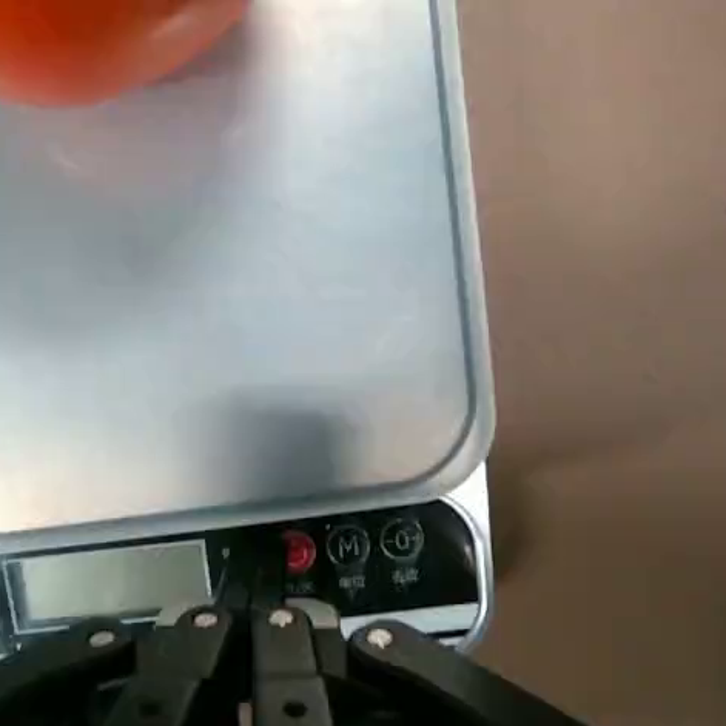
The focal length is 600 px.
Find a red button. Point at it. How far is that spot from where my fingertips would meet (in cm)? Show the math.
Where the fingertips would meet: pixel (262, 572), depth ≈ 15.6 cm
Red button: pixel (299, 546), depth ≈ 15.9 cm
Ahead = object depth − fingertip depth = 15.9 − 15.6 = 0.3 cm
Right of the fingertips ≈ 1.0 cm
Down from the fingertips ≈ -0.6 cm
Total distance = √(ahead² + right² + down²) = √(0.3² + 1.0² + (-0.6)²) = 1.2 cm
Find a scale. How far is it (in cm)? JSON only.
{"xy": [173, 319], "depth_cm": 13.9}
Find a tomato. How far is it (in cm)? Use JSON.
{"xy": [47, 53], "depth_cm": 9.2}
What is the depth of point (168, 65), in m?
0.108
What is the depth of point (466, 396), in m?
0.142
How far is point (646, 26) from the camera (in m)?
0.168
